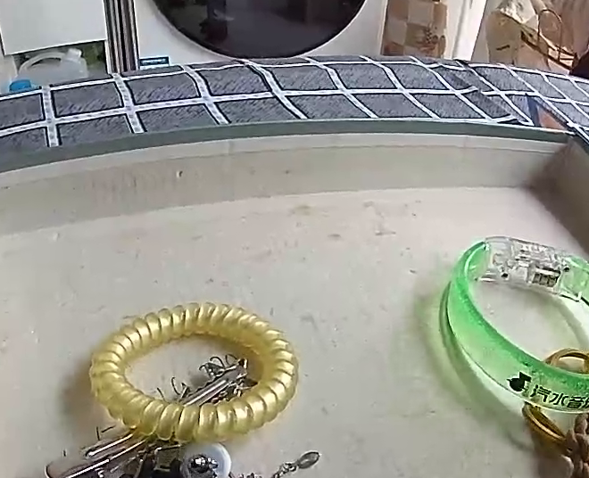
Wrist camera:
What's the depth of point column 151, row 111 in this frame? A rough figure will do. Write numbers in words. twenty-nine centimetres
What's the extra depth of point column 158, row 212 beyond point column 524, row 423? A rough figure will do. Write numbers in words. five centimetres
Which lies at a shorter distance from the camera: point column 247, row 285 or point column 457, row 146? point column 247, row 285
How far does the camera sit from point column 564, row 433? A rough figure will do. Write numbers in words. fifteen centimetres
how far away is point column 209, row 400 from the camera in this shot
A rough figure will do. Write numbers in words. fourteen centimetres
